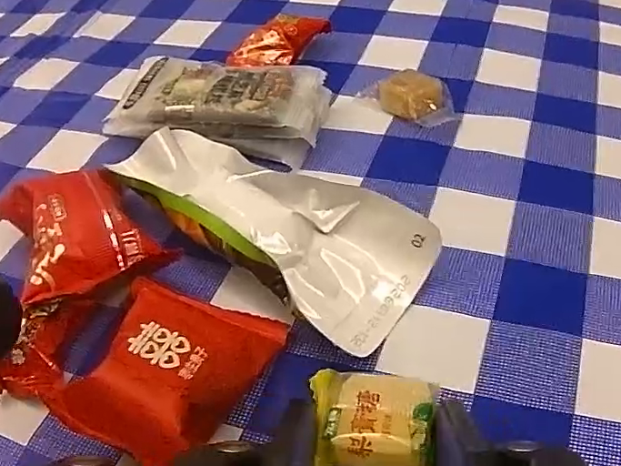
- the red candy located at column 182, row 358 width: 35 mm
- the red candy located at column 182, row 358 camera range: 162 mm
